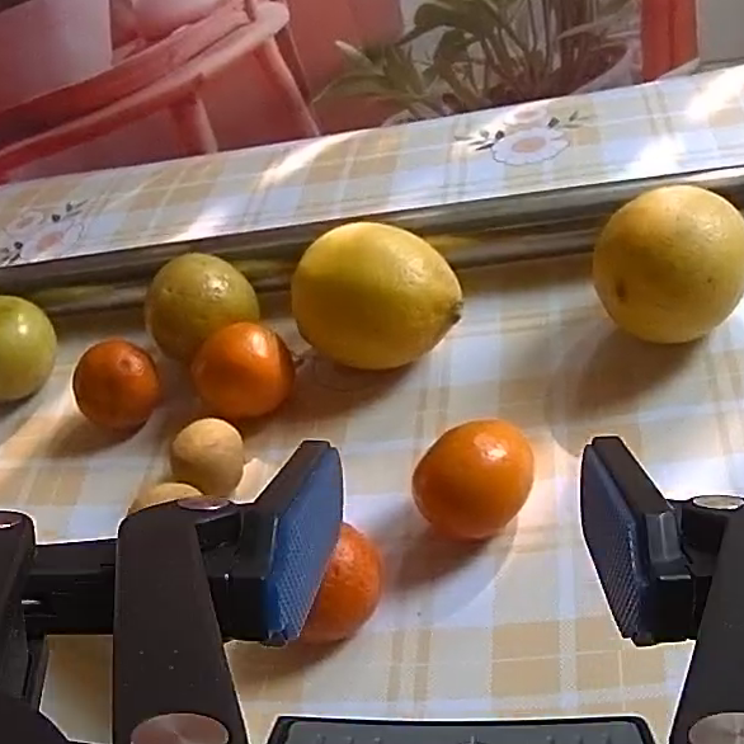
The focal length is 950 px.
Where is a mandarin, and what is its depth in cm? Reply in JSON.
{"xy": [474, 478], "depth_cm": 27.6}
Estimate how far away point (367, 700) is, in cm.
24.8
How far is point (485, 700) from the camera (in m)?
0.243
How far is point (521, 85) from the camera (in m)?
0.987
